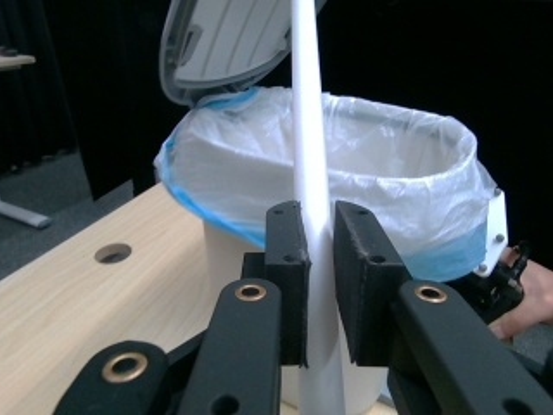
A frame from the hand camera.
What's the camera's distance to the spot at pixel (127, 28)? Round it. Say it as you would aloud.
five feet
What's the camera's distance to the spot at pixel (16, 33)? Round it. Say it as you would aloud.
seven feet
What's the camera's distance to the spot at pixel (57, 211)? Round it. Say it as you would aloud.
six feet
